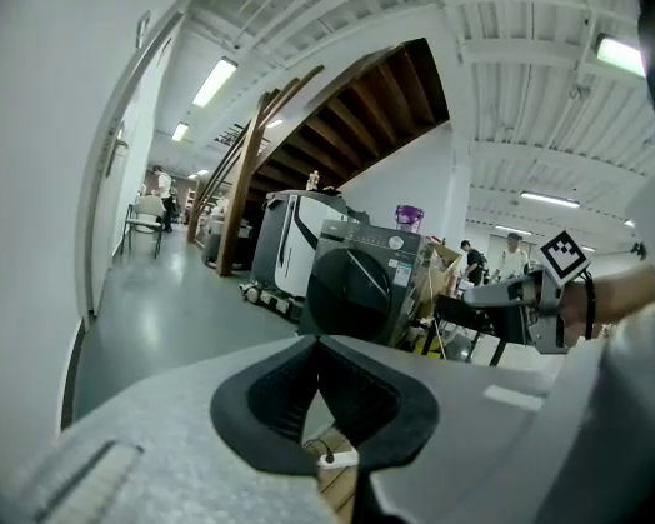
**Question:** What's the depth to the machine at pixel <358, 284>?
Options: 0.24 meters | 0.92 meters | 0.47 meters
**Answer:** 0.92 meters

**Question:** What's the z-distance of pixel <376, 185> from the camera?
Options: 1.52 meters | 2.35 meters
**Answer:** 2.35 meters

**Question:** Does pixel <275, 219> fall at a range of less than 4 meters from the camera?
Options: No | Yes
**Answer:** Yes

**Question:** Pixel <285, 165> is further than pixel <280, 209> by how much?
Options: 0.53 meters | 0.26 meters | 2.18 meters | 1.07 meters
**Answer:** 0.53 meters

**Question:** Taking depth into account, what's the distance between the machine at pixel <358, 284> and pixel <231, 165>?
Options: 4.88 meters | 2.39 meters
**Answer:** 2.39 meters

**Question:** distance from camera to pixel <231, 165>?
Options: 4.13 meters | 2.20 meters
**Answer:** 2.20 meters

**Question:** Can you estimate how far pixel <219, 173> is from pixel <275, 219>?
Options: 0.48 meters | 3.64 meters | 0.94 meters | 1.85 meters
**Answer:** 1.85 meters

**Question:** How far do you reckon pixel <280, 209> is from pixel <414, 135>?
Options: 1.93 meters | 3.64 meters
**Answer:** 1.93 meters

